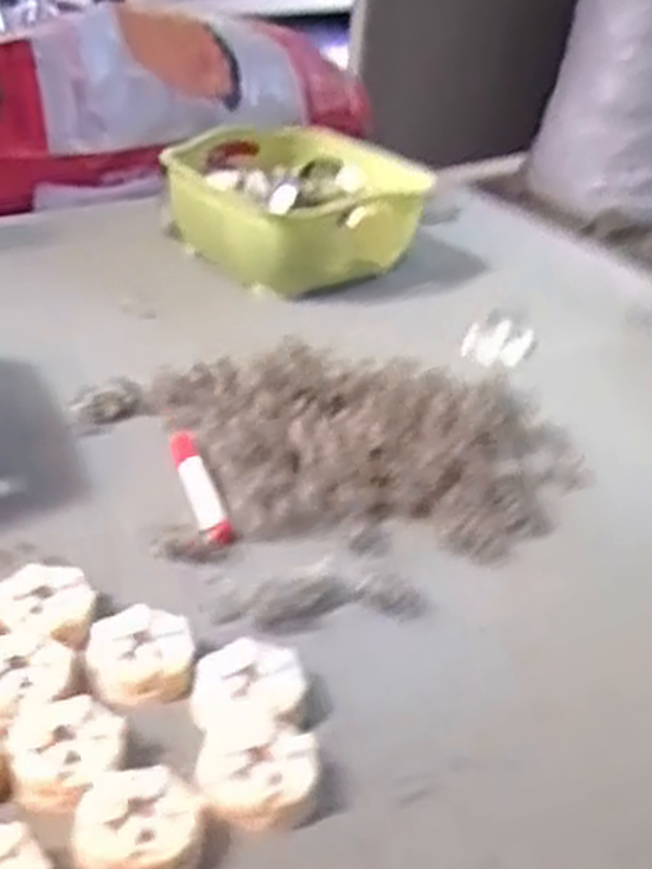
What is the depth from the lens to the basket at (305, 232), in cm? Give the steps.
Edges: (159, 158), (414, 239)
True size parallel to the image plane ≈ 29.7 cm
Apparent size = √((414 - 159)² + (239 - 158)²) = 268 px
Focal length ≈ 1190 px
Distance from the camera = focal length × true size / apparent size = 1190 × 29.7 / 268 = 131.9 cm
